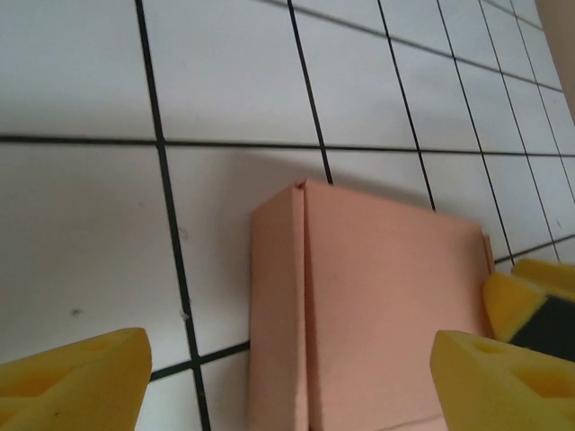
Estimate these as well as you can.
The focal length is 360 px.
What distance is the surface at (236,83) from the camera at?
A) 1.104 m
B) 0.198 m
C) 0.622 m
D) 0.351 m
B
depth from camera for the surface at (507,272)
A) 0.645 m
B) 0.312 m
B
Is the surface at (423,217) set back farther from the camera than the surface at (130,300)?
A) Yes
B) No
A
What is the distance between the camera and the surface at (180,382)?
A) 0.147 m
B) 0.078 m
A
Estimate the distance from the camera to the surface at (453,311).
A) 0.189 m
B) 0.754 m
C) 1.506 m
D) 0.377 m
A
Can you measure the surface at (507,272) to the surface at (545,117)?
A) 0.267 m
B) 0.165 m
A
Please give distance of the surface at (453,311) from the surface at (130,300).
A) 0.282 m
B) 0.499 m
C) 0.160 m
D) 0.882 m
C
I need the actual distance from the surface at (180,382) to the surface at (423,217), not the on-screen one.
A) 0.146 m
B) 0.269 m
A
